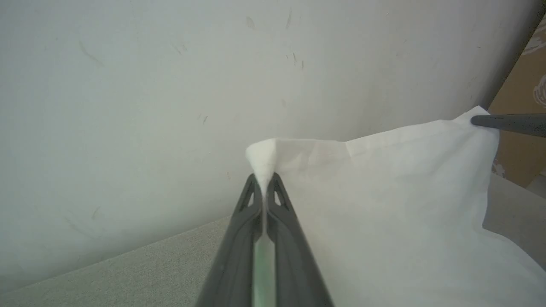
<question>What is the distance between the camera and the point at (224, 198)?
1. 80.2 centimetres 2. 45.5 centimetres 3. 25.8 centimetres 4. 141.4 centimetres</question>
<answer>2</answer>
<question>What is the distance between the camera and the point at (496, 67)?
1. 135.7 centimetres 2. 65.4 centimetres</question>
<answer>2</answer>
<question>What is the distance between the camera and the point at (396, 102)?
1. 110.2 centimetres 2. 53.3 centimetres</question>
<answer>2</answer>
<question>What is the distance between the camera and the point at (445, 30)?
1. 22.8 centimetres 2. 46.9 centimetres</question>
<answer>2</answer>
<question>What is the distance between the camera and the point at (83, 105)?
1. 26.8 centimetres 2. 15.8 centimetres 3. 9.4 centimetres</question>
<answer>1</answer>
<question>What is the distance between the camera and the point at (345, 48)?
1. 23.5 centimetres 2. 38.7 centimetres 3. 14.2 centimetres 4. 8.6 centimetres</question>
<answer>2</answer>
